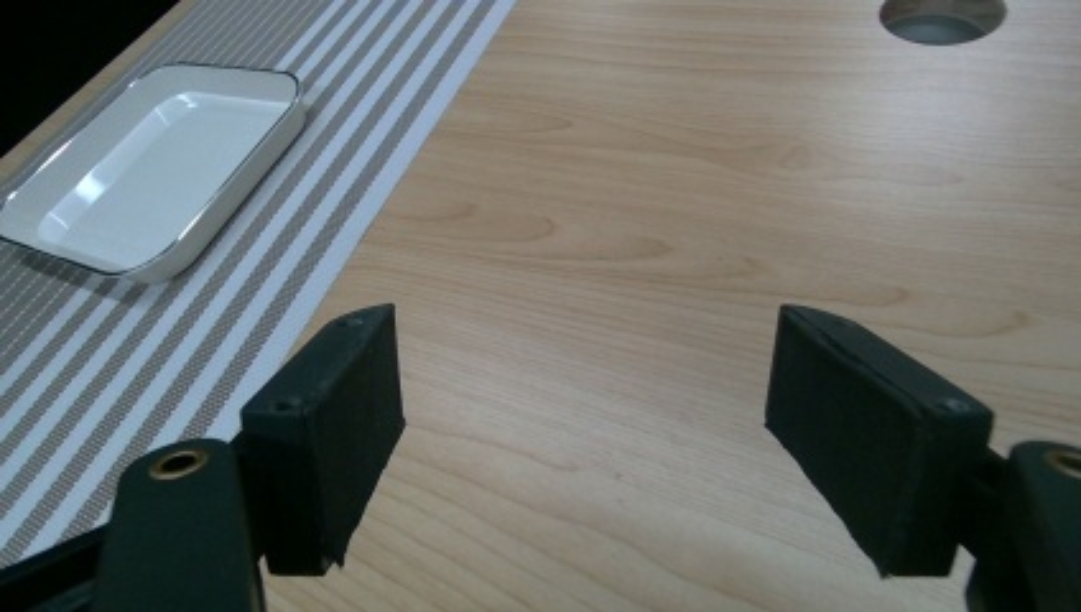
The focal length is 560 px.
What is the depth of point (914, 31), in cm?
25.5
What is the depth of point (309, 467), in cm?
6.6
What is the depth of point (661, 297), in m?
0.21
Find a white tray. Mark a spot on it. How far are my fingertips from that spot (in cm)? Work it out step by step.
Where the fingertips would meet: at (583, 338), depth ≈ 11.2 cm
White tray: at (154, 164), depth ≈ 33.8 cm
Forward = object depth - fingertip depth = 33.8 - 11.2 = 22.6 cm
Right of the fingertips ≈ -24.6 cm
Down from the fingertips ≈ -9.3 cm
Straight-line distance = √(forward² + right² + down²) = √(22.6² + (-24.6)² + (-9.3)²) = 34.7 cm
